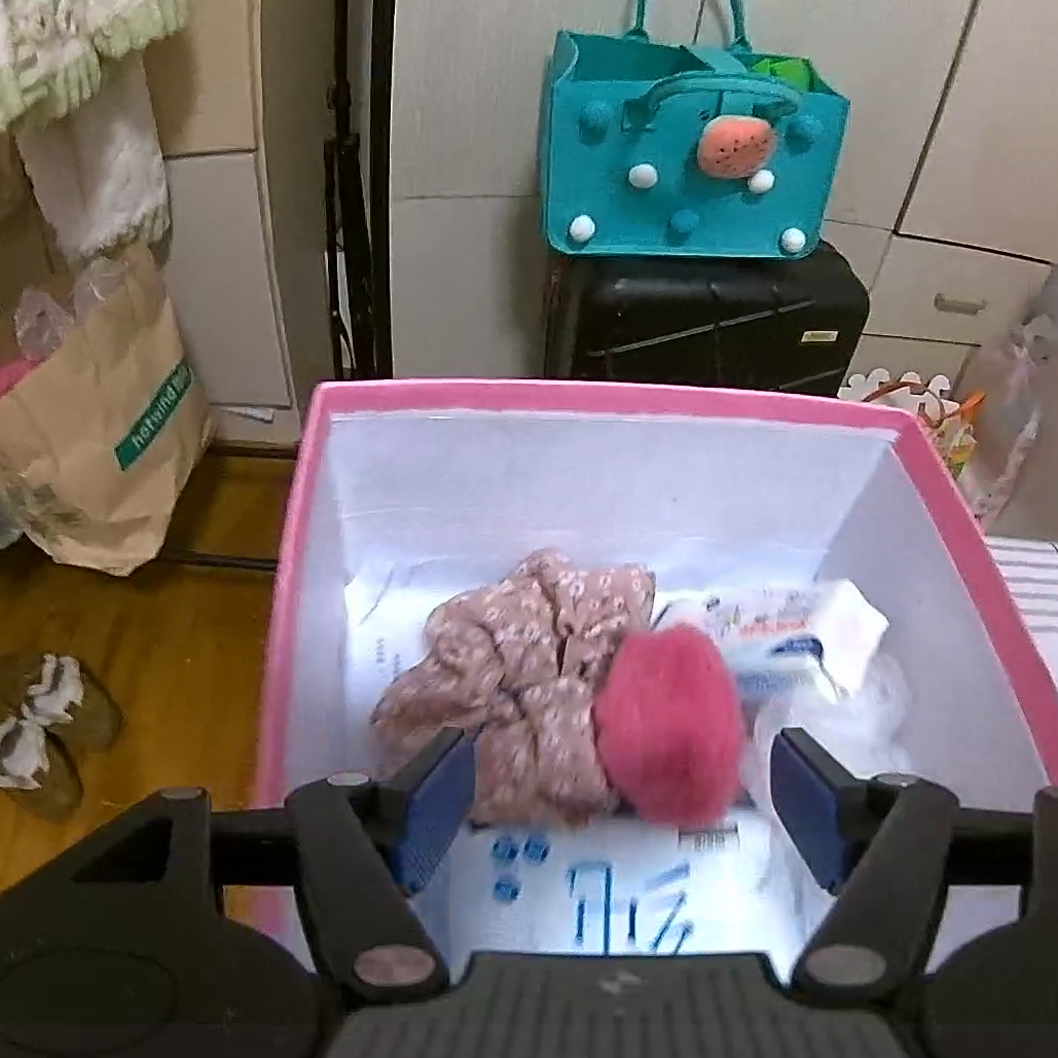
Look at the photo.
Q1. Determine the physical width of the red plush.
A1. ~4.5 cm.

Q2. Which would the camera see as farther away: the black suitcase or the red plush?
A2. The black suitcase.

